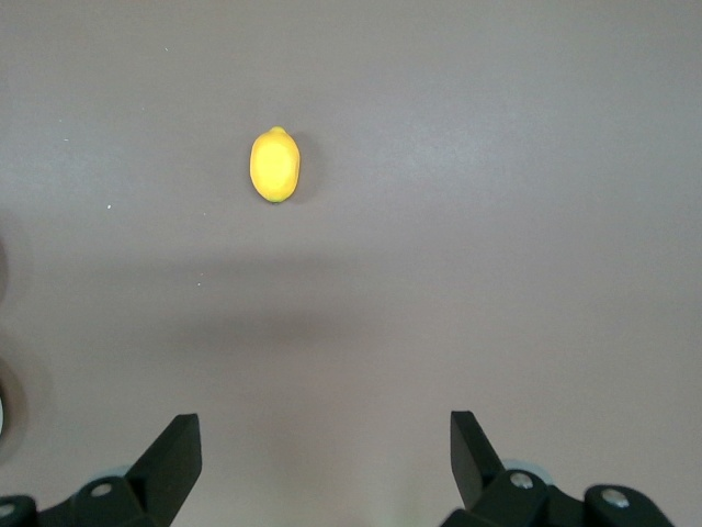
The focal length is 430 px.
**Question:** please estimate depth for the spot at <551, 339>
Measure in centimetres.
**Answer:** 58.2 centimeters

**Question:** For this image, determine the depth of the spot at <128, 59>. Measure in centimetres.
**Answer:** 53.8 centimeters

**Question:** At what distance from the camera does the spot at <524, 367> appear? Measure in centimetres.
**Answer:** 58.9 centimeters

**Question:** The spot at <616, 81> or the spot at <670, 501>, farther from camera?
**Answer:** the spot at <670, 501>

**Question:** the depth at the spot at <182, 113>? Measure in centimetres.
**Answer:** 54.7 centimeters

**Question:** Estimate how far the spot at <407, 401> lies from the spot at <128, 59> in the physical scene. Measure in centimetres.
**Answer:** 58.7 centimeters

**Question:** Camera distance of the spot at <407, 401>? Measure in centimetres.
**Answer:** 60.1 centimeters

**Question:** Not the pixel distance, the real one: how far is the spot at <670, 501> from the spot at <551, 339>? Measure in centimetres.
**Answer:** 31.0 centimeters

